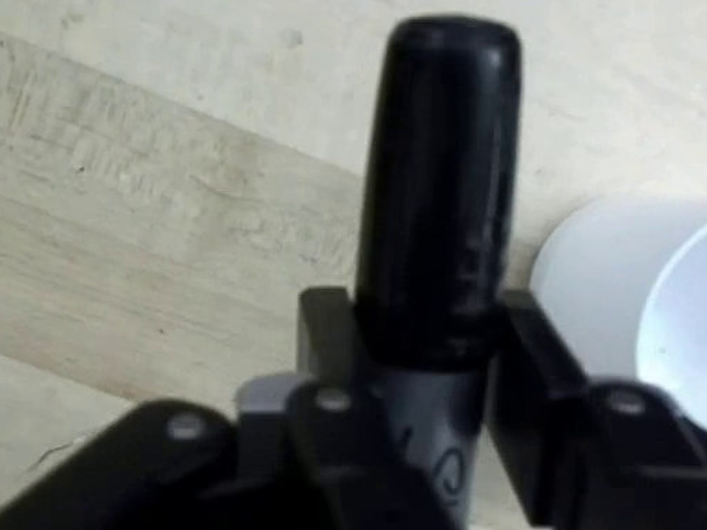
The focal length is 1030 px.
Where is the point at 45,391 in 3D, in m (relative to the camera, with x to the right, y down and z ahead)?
(-0.097, 0.040, 0.315)

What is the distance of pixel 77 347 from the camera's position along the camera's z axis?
31.6 cm

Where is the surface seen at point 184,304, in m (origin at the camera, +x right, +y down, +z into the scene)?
(-0.054, 0.013, 0.321)

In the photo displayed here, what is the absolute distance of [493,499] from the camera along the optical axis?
35.3 cm

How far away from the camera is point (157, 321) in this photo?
32.0 cm

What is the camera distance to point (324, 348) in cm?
14.9

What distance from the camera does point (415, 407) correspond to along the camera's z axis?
157mm

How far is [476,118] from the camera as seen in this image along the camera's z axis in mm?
148

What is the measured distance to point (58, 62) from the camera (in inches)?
11.91

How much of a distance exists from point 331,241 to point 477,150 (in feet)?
0.59

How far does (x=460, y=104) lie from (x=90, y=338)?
0.20 metres

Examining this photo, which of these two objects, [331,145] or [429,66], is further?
[331,145]

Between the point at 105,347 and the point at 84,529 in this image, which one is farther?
the point at 105,347

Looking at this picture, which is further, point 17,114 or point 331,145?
point 331,145

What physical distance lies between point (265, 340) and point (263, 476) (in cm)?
20.8

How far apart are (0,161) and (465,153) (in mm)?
198

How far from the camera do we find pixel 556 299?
321 mm

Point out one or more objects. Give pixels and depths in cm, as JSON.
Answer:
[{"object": "black marker", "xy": [442, 182], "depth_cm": 14.9}]
